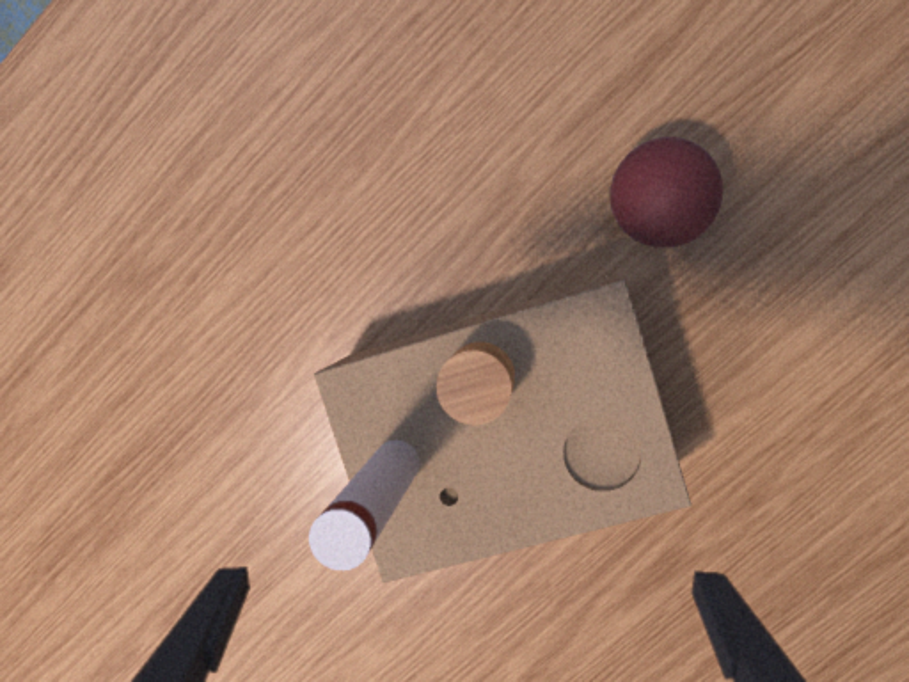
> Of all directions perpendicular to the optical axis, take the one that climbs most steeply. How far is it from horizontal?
10°
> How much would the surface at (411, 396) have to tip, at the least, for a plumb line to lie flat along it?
90°
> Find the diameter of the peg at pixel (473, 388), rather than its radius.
2.2 cm
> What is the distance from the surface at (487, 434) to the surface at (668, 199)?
9.5 cm
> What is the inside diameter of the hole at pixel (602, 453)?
2.5 cm
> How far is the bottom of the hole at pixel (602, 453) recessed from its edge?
0.3 cm
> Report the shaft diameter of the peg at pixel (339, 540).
1.5 cm
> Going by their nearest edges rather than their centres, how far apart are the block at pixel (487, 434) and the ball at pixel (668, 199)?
1.3 cm
